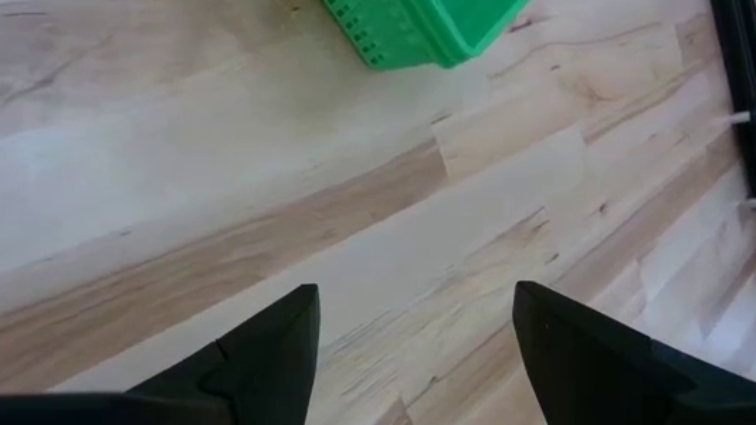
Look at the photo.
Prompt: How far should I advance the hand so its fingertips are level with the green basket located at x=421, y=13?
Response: Still 4.2 in.

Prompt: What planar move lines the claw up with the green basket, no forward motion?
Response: Move 0.3 in to the right and 2.9 in up to align with the green basket.

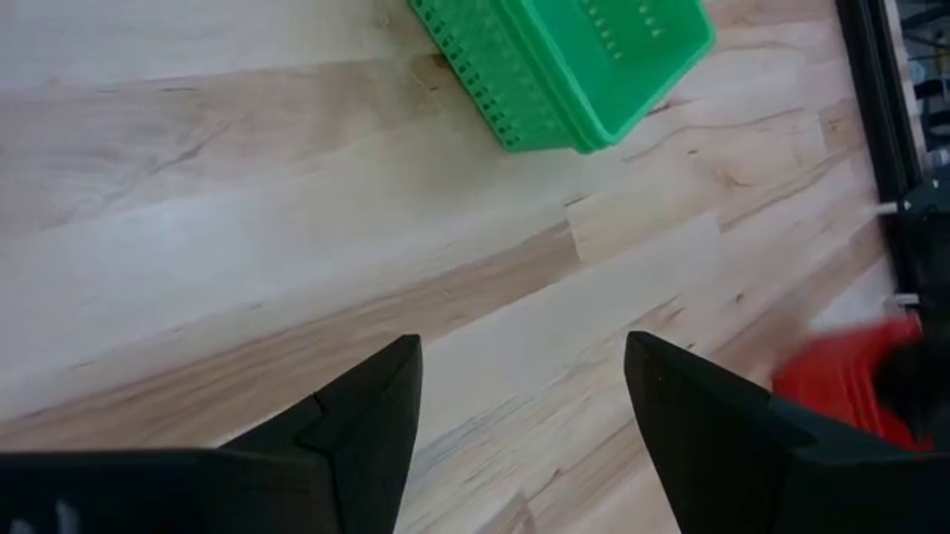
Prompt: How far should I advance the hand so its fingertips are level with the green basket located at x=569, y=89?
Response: Still 4.2 in.

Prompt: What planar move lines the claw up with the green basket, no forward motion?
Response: Move 1.0 in to the right and 2.3 in up to align with the green basket.

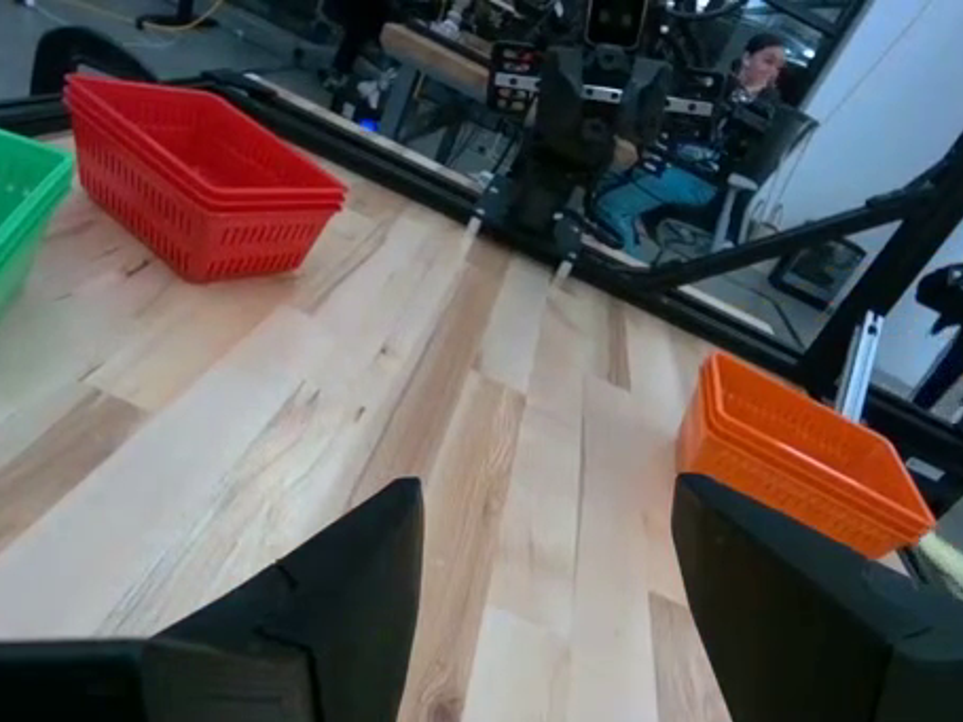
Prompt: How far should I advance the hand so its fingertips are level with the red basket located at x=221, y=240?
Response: Still 12.6 in.

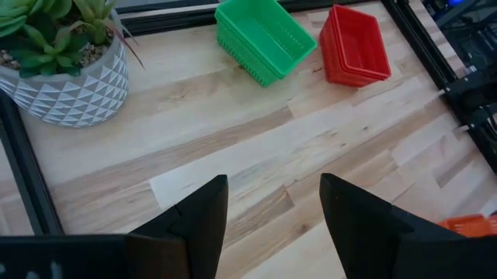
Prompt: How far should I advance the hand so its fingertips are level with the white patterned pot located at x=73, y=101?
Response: Still 6.6 in.

